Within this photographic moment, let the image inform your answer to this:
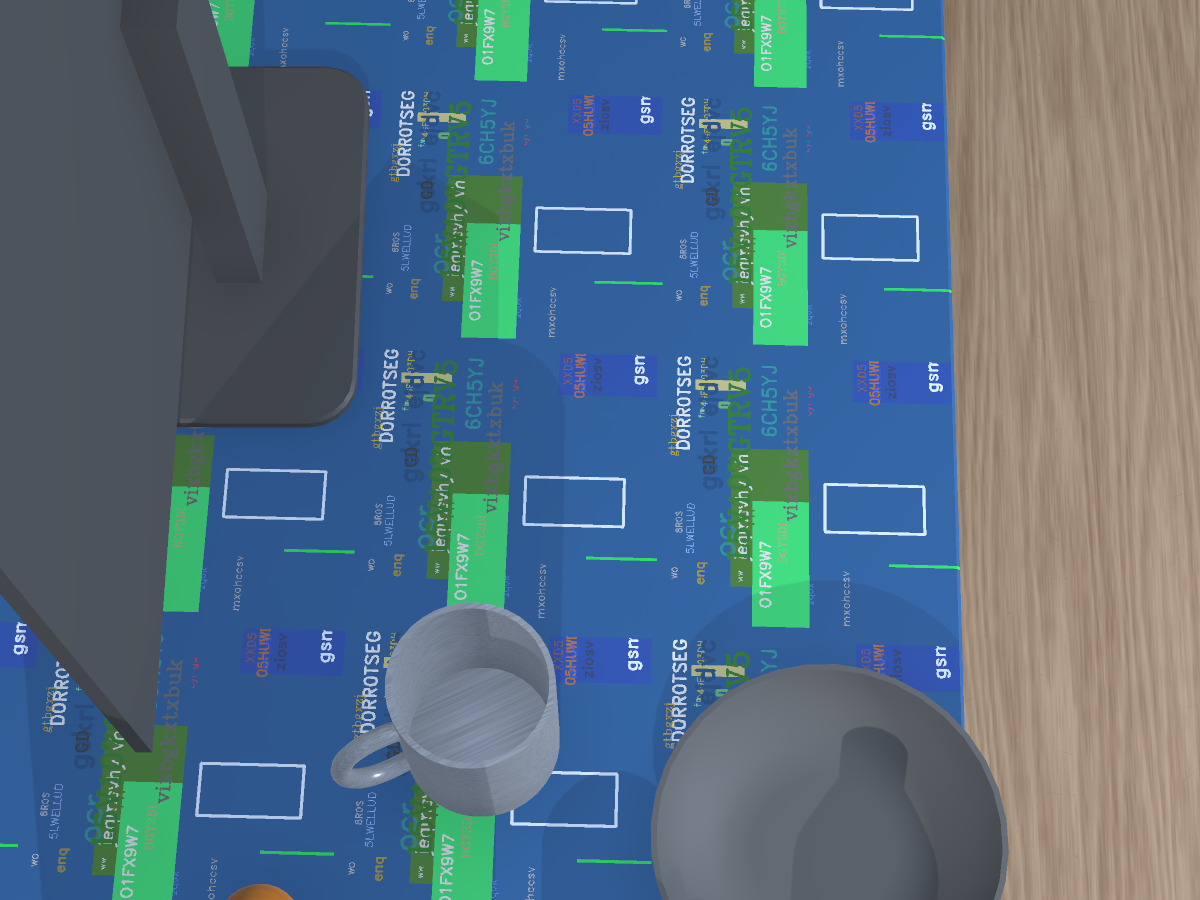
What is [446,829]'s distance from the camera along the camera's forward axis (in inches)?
45.88

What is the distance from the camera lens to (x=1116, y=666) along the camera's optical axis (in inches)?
75.84

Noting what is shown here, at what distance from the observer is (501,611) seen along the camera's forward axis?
108.8cm

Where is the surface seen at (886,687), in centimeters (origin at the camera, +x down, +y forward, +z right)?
(12.1, 115.7, 14.5)

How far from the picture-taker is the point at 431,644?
1.123m

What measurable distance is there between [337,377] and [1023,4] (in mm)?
1125

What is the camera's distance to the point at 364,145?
1292mm

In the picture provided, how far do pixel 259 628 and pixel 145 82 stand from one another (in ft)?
1.000

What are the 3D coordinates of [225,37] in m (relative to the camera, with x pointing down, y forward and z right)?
(-0.240, 1.327, -0.218)

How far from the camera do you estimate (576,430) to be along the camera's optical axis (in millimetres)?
1241

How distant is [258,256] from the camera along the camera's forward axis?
4.098ft

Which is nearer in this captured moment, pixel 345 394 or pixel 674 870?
pixel 674 870

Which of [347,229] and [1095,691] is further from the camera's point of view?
[1095,691]

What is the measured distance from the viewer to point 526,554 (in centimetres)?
121.7

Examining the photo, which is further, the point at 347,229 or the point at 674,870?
the point at 347,229

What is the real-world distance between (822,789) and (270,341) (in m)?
0.384

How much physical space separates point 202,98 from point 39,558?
289mm

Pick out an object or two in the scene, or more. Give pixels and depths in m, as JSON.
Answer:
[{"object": "monitor", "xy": [112, 291], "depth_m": 1.002}]
